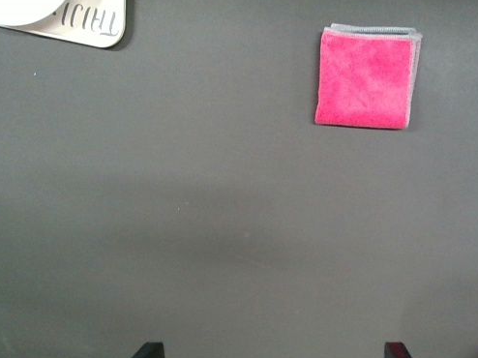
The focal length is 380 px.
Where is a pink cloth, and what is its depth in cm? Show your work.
Location: (368, 64)
Edges: (365, 127), (371, 28)
Size in pixels = √((371 − 365)² + (127 − 28)²) = 99 px
Physical size ≈ 11.9 cm
Distance = focal length × physical size / size in pixels = 380 × 11.9 / 99 = 45.7 cm
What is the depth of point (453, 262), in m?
0.550
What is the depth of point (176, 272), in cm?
60.5
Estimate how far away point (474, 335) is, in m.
0.581
